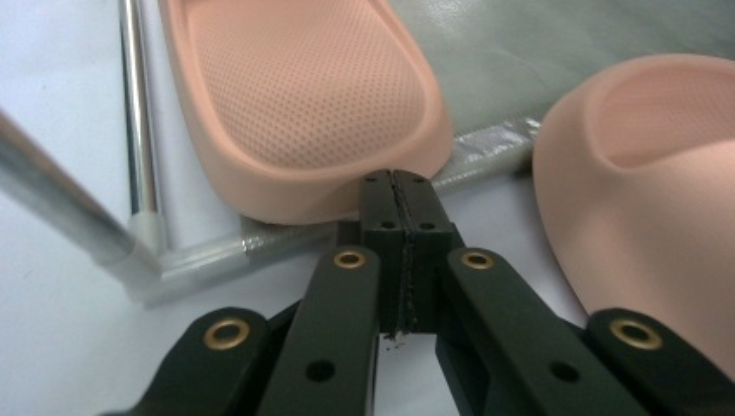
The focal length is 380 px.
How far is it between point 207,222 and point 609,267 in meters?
0.126

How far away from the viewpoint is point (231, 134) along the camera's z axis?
4.63 inches

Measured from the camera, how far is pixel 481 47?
185mm

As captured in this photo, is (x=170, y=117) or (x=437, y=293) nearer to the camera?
(x=437, y=293)

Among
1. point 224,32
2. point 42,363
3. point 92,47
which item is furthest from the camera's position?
point 92,47

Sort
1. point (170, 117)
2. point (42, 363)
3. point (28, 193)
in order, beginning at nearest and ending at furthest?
point (28, 193)
point (42, 363)
point (170, 117)

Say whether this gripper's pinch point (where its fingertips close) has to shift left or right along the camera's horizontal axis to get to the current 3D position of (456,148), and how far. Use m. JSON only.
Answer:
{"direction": "right", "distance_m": 0.030}

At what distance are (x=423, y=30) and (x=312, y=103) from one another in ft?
0.336

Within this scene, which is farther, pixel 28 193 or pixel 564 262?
pixel 564 262

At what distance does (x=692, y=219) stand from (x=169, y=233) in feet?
0.487

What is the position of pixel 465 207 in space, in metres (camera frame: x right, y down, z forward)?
(0.036, 0.000, 0.139)

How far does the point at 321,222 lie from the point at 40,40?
0.593 feet

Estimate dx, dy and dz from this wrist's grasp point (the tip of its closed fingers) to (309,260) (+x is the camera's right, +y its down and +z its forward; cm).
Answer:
(-2.4, 2.2, 1.9)

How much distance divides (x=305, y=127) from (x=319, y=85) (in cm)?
1.7

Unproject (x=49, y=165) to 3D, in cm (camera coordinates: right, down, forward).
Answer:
(-6.0, -0.8, 7.0)

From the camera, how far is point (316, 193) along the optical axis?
0.391 feet

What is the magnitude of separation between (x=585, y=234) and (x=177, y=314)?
125 millimetres

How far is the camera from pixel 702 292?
8.2cm

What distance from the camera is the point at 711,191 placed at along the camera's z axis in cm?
8.2

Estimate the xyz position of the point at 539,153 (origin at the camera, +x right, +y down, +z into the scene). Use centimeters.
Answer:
(5.9, -1.9, 12.9)

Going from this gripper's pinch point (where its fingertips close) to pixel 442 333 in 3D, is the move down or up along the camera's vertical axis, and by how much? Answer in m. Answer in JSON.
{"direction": "down", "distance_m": 0.032}

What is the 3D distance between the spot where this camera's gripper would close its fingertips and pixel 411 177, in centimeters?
0.9

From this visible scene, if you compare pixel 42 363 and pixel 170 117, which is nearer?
pixel 42 363

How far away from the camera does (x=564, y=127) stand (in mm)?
120

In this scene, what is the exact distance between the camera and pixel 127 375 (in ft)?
0.354

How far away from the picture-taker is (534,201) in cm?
14.1

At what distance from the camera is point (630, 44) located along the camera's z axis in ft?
0.615
